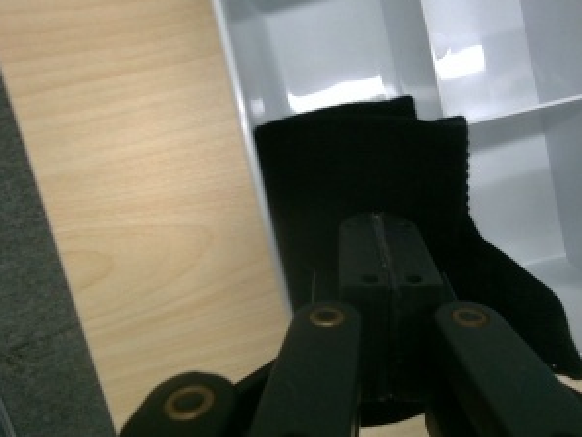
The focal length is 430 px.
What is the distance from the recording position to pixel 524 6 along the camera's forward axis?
0.180m

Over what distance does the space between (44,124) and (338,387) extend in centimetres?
19.7

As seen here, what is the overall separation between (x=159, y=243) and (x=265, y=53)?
9.8cm

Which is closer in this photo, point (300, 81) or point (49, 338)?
point (300, 81)

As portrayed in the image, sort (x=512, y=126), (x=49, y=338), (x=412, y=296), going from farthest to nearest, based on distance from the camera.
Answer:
(x=49, y=338), (x=512, y=126), (x=412, y=296)

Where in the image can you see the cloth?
(379, 183)

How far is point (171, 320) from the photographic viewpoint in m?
0.205

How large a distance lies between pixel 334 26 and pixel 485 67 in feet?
0.232

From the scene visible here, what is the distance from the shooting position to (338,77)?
0.189 m

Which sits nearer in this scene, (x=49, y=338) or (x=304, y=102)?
(x=304, y=102)

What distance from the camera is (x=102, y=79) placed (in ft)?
0.644

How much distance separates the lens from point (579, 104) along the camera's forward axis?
15.5 centimetres

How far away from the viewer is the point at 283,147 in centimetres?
9.8

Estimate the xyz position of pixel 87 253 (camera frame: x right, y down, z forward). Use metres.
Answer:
(-0.093, 0.016, 0.205)

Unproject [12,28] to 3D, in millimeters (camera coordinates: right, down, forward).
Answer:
(-120, -83, 196)

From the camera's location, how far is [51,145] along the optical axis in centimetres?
20.1

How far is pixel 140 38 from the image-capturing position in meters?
0.193
